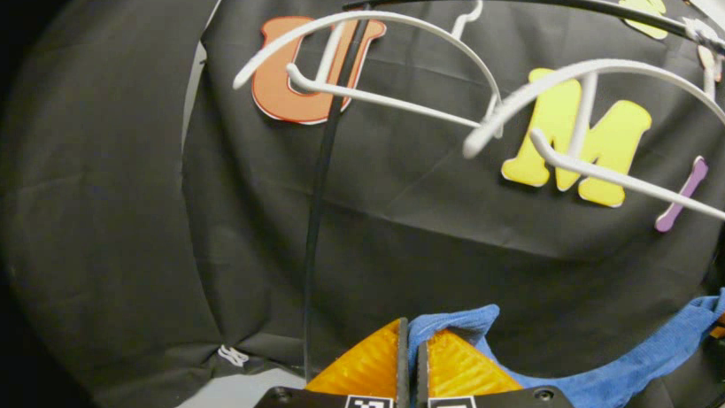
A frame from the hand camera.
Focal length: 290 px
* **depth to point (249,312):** 865mm
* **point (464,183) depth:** 545mm
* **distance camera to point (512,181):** 519mm
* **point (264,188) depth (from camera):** 654mm
